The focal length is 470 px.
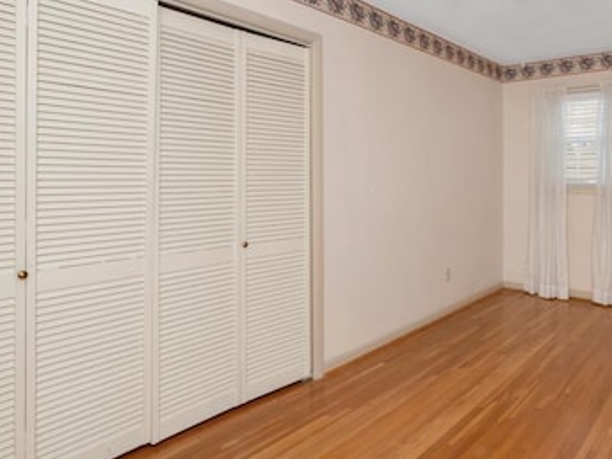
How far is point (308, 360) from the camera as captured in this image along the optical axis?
3261mm

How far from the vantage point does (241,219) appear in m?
2.83

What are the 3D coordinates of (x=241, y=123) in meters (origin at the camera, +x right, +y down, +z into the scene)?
(-0.36, -0.62, 2.74)

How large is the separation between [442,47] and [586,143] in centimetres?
196

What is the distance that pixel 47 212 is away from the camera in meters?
2.14

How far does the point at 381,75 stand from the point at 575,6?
5.15 ft

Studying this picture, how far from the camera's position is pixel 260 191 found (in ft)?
9.53

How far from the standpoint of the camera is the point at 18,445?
2.16m

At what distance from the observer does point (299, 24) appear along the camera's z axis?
9.70 ft

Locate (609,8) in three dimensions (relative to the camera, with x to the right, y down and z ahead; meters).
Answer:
(2.33, -1.70, 3.19)

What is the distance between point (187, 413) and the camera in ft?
8.88

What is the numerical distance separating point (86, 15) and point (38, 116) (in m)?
0.49

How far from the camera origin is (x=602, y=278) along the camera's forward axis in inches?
182

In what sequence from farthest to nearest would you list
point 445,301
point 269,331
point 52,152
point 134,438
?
point 445,301 → point 269,331 → point 134,438 → point 52,152

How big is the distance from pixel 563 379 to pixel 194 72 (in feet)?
9.77

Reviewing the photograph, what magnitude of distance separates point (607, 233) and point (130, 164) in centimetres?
450

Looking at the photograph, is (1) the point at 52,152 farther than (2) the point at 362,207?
No

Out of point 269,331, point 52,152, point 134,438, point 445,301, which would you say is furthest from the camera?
point 445,301

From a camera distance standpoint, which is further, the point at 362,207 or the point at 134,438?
the point at 362,207

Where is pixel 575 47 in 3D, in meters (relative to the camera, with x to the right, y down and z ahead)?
(2.73, -1.84, 4.29)

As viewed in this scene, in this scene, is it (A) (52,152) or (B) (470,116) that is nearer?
(A) (52,152)

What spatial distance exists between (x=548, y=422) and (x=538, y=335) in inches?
58.3

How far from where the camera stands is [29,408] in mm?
2174
